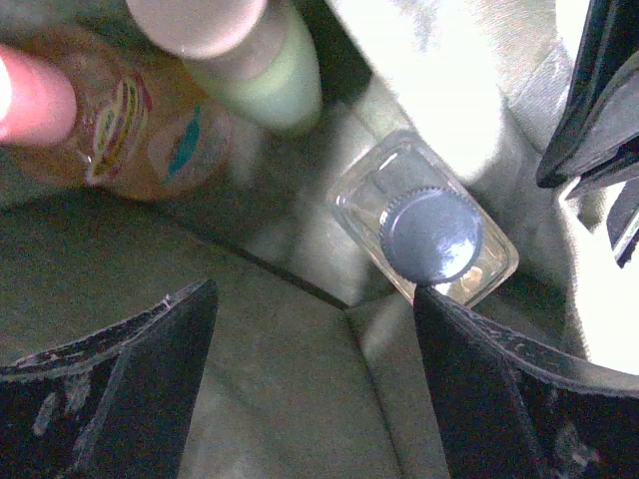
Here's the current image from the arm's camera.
Does pixel (x=357, y=169) appear closer to the camera than pixel (x=224, y=154) in this picture? Answer yes or no.
Yes
From this vantage point, how far off is pixel (x=368, y=156)? A rough figure will do.
Roughly 15 cm.
What's the z-distance of pixel (x=81, y=440) from the camera? A rough figure will do.
That's 7 cm.
what depth is pixel (x=110, y=382) at
A rough figure will do.
8 cm from the camera.
In this photo, does pixel (x=73, y=166) lie less than 20 cm from the point the shot was taken from? Answer yes or no.
Yes
What's the distance to pixel (x=205, y=153) from the camera position? A rough figure will do.
Depth: 26 cm.
